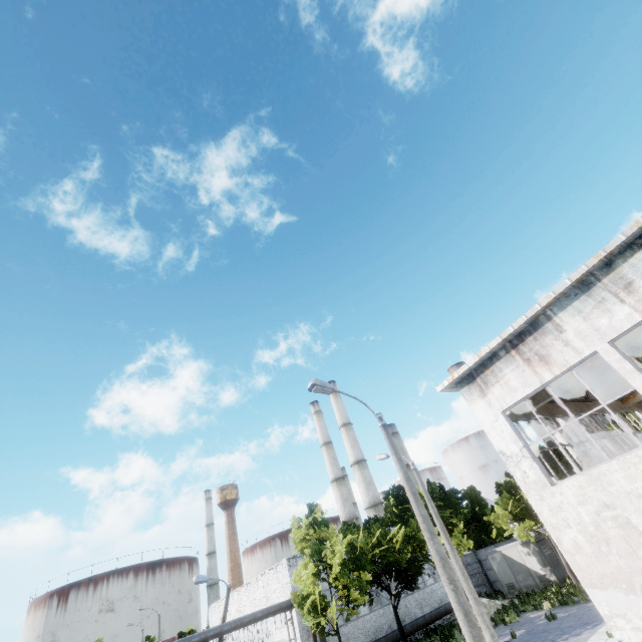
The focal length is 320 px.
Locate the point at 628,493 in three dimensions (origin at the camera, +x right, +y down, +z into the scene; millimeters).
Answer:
(8418, 4710, 8789)

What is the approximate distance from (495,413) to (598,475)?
3302mm

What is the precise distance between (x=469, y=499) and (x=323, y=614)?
94.4 ft

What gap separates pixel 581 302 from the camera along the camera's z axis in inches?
402

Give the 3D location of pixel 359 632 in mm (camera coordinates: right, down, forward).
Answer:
(3021, 24364, 25109)

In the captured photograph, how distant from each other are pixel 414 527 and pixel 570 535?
1503 cm

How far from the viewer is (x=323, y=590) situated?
85.3 feet

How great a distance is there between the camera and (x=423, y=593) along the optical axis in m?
29.3

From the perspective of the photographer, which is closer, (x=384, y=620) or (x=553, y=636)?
(x=553, y=636)

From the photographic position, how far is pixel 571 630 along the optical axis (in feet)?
54.1

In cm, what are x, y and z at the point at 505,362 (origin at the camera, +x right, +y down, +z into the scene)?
(689, 156, 1201)

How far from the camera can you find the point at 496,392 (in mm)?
12172

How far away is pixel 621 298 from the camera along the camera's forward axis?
9.38 meters

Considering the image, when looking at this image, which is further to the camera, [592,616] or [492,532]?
[492,532]

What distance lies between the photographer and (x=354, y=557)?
859 inches

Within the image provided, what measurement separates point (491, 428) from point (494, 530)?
3463 cm

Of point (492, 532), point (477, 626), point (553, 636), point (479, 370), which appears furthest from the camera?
point (492, 532)

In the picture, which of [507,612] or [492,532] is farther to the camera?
[492,532]

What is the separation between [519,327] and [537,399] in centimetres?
431

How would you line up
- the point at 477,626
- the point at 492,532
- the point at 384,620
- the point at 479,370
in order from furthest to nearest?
the point at 492,532
the point at 384,620
the point at 479,370
the point at 477,626

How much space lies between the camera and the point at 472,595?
1407 centimetres

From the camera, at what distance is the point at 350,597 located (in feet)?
66.7

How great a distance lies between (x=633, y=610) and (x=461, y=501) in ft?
111
